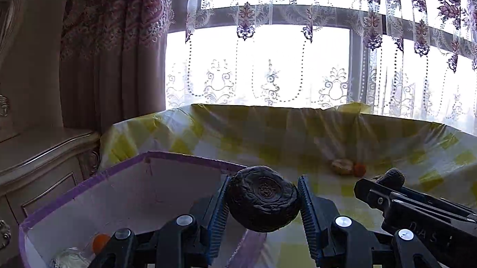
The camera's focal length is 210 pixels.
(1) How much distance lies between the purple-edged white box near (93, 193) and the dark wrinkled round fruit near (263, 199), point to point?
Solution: About 12.4 inches, straight-line.
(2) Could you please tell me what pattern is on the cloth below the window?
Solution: Yellow and pale checks
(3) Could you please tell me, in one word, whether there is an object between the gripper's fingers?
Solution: Yes
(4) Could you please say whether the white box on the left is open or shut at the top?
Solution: Open at the top
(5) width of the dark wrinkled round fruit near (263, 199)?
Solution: Around 1.5 inches, I'd say.
